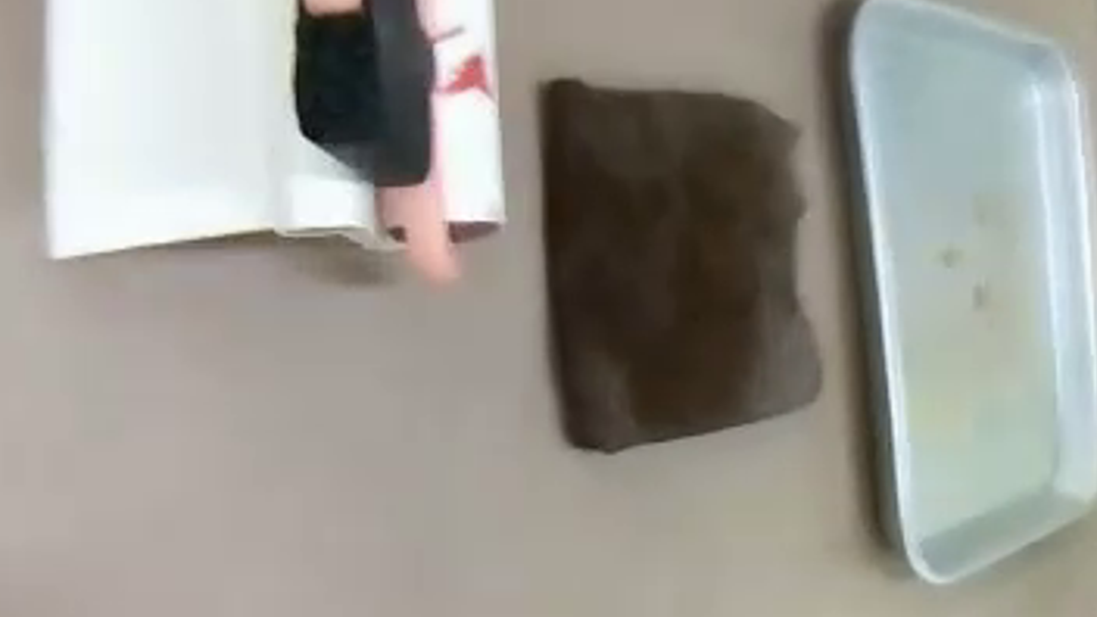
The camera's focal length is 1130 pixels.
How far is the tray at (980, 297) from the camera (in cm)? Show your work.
Real span: about 36.0 cm
Edge pixels: (958, 10), (1003, 557)
Span in pixels = sqrt((1003 - 958)^2 + (557 - 10)^2) = 549 px
Depth = focal length * real span / span in pixels = 1130 * 36.0 / 549 = 74.1 cm
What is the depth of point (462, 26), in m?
0.383
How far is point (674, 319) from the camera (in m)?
0.523
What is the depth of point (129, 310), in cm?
35.3
